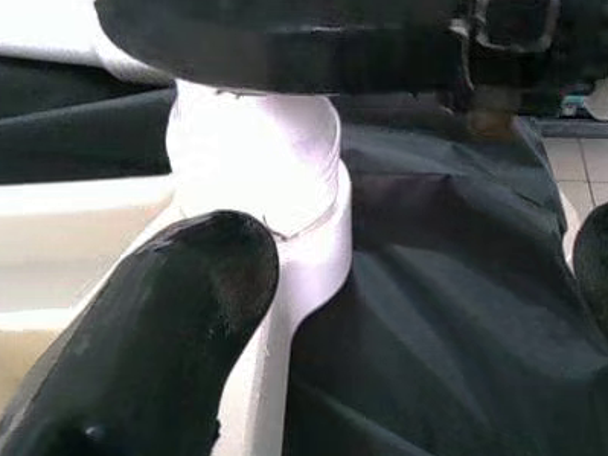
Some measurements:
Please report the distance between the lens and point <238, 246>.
9.1 cm
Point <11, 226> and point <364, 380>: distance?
14.5 cm
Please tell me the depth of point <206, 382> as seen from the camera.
7.6 cm
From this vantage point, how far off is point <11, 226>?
24.4 cm
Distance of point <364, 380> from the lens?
22.5 cm
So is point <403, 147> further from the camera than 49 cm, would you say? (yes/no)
no
